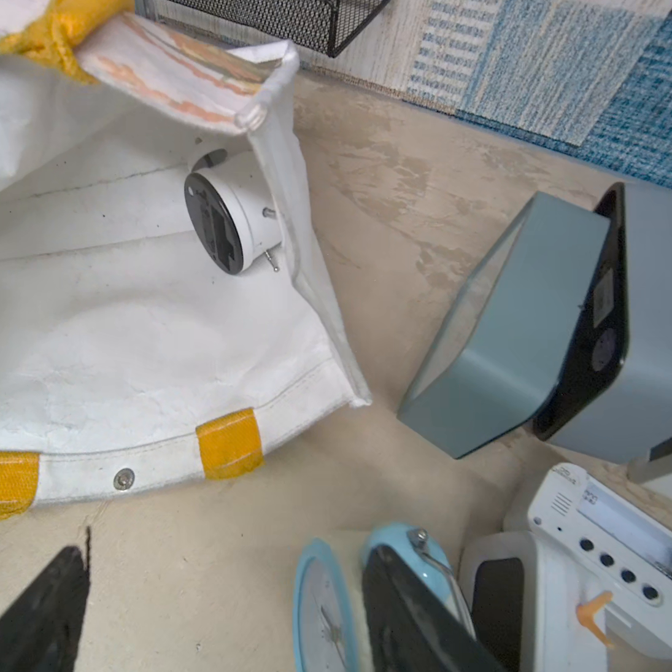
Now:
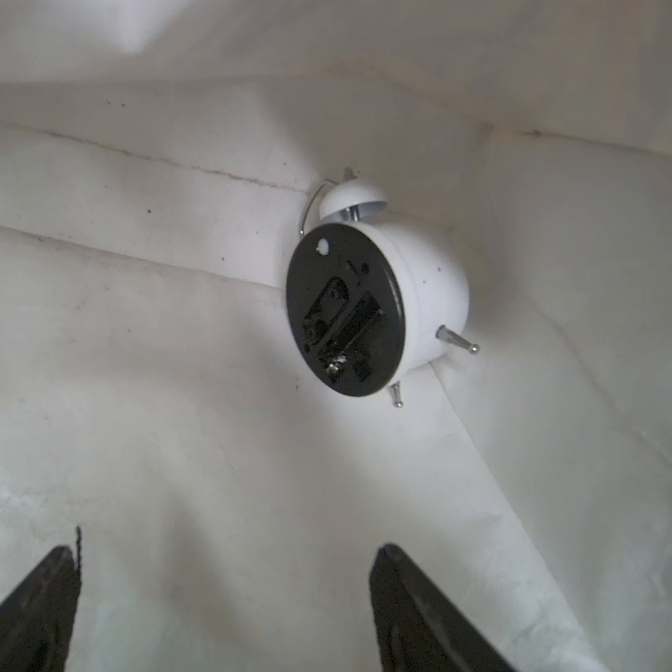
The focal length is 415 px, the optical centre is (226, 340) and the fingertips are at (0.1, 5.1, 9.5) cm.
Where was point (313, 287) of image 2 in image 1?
[199, 219]
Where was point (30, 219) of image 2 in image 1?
[40, 246]
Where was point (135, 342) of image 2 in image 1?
[111, 289]
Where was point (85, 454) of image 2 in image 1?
[88, 346]
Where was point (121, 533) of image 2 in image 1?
[112, 373]
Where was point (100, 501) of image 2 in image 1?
[98, 364]
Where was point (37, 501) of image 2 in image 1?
[67, 370]
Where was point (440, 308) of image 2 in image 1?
[255, 198]
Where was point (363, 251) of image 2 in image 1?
[202, 183]
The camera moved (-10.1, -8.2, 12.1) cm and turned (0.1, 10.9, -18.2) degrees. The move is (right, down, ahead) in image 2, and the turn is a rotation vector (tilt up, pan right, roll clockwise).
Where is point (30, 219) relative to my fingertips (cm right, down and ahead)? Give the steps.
Same point in image 1: (40, 246)
Lens distortion: small
Without the rotation = (40, 246) rotated by (-0.1, -10.9, 18.2) degrees = (-18, 165)
Parallax in y = 165 - 219 = -54 px
Pixels from centre = 165 - 340 = -175 px
Depth = (focal length · move down - pixels from centre · move ahead) / parallax = (415 · (-8.2) - (-175) · 12.1) / (-54) = (-3403 - (-2117.5)) / (-54) = -1285.5 / (-54) = 23.8 cm
Right of the camera ≈ -11.2 cm
Down from the camera ≈ -6.4 cm
Offset = (right, down, depth) - fingertips = (-11.2, -6.4, 23.8) - (0.1, 5.1, 9.5) = (-11.3, -11.5, 14.3) cm
Between the fingers? no
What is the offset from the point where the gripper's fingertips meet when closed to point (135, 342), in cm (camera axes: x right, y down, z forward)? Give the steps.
Same point in image 1: (111, 289)
Lens distortion: small
Without the rotation = (111, 289) rotated by (-0.1, -10.9, 18.2) degrees = (46, 237)
Parallax in y = 237 - 342 = -105 px
Pixels from centre = 237 - 340 = -103 px
Depth = (focal length · move down - pixels from centre · move ahead) / parallax = (415 · (-8.2) - (-103) · 12.1) / (-105) = (-3403 - (-1246.3)) / (-105) = -2156.7 / (-105) = 20.5 cm
Right of the camera = (x - centre x) · depth / focal length = (135 - 226) · 20.5 / 415 = -4.5 cm
Down from the camera = (y - centre y) · depth / focal length = (342 - 340) · 20.5 / 415 = 0.1 cm
Offset = (right, down, depth) - fingertips = (-4.5, 0.1, 20.5) - (0.1, 5.1, 9.5) = (-4.6, -5.0, 11.0) cm
Between the fingers? no
